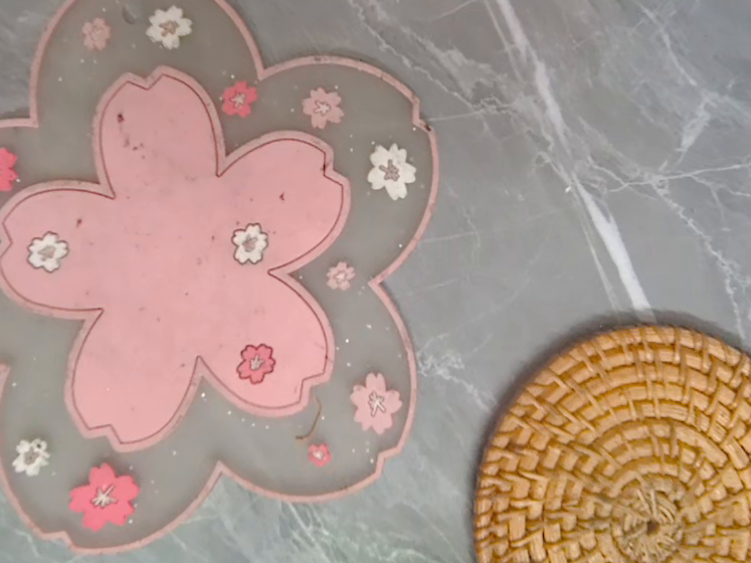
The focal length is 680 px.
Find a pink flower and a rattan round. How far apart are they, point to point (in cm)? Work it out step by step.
Pink flower: at (164, 256), depth ~ 19.4 cm
Rattan round: at (656, 518), depth ~ 19.8 cm
Offset in the image plane ~ 16.0 cm
Depth offset = 19.8 - 19.4 = 0.4 cm
Straight-line distance = sqrt(offset in the image plane**2 + depth offset**2) = sqrt(16.0**2 + 0.4**2) = 16.0 cm
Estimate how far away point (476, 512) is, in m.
0.195
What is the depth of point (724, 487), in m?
0.200
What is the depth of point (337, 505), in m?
0.197
